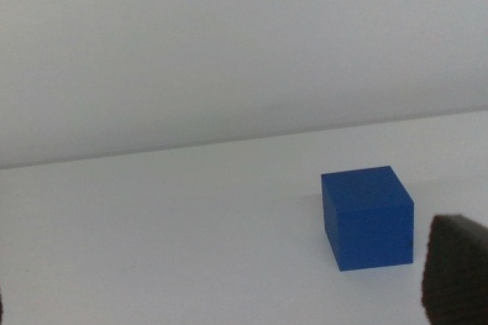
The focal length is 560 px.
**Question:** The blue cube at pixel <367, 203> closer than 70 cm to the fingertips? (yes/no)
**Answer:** Yes.

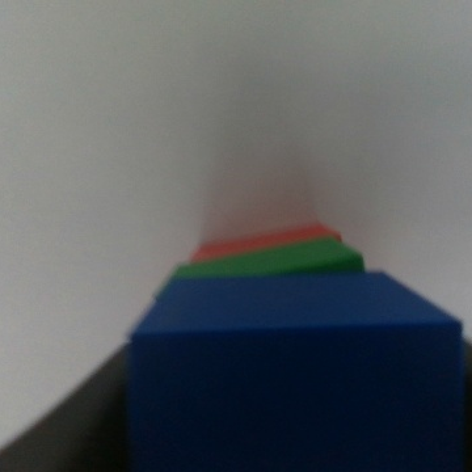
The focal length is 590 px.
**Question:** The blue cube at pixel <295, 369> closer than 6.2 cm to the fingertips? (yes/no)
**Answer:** Yes.

